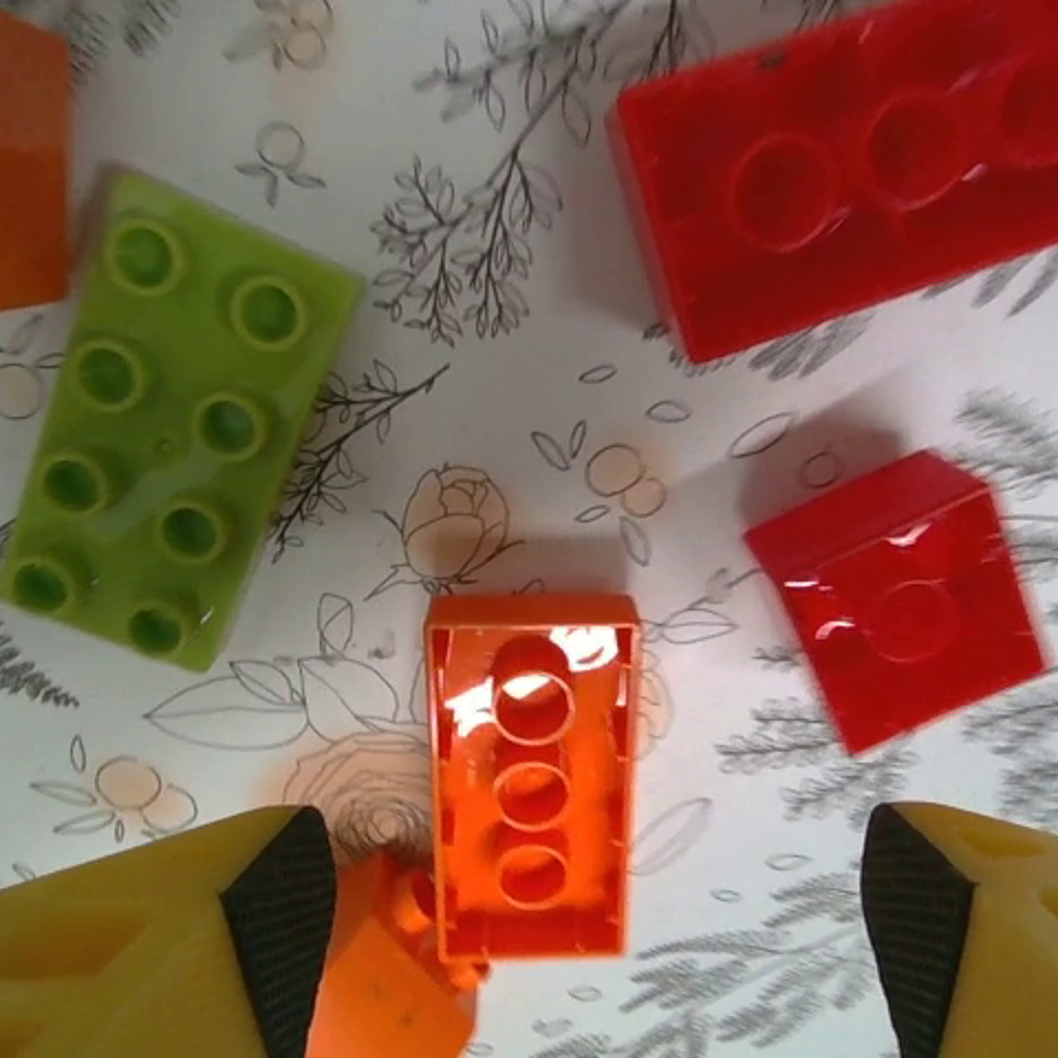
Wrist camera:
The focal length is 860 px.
Exceeds 2.2 inches in width: the light green lego near (208,331)?
A: No B: Yes
A
The orange lego near (532,673) less wide than 2.6 inches?
A: Yes B: No
A
